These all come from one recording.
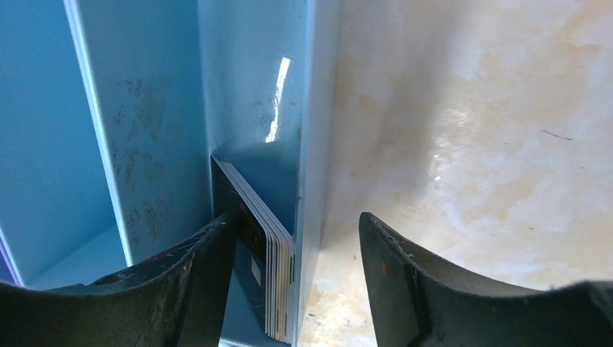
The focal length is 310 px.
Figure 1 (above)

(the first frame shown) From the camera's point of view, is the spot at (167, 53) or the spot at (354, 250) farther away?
The spot at (354, 250), it's more distant.
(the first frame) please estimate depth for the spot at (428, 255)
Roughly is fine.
Approximately 9 cm.
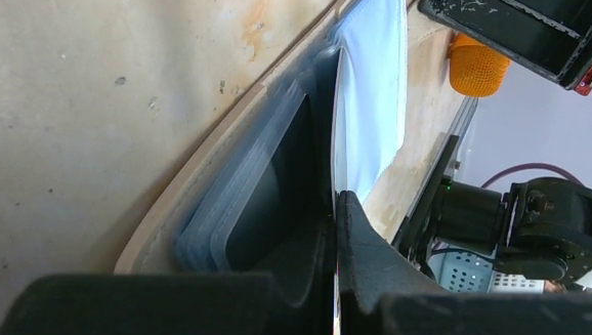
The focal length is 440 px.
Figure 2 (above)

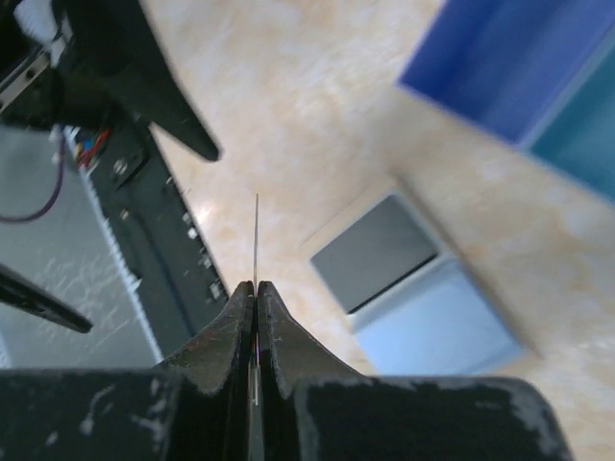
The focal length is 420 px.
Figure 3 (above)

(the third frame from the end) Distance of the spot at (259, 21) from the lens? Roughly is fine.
Roughly 15 cm from the viewpoint.
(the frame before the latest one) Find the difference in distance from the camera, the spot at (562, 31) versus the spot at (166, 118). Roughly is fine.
Around 12 cm deeper.
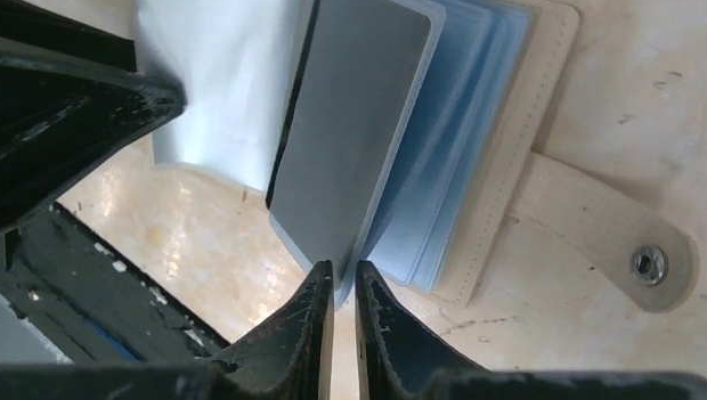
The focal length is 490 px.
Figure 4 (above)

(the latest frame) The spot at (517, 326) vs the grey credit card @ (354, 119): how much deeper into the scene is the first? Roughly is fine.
I'd say 2 cm.
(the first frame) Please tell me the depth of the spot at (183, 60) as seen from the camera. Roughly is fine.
The depth is 15 cm.
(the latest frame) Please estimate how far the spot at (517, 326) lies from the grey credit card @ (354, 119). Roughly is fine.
About 9 cm.
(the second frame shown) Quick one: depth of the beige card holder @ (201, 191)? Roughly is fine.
Estimated at 10 cm.
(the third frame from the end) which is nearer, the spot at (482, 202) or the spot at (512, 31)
Looks like the spot at (512, 31).
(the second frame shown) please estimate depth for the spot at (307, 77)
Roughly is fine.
Close to 13 cm.
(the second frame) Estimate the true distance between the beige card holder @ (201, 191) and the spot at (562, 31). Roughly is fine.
About 20 cm, straight-line.
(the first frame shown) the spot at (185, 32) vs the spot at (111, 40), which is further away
The spot at (185, 32) is further.
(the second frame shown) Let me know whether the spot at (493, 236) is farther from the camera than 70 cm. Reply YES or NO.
NO
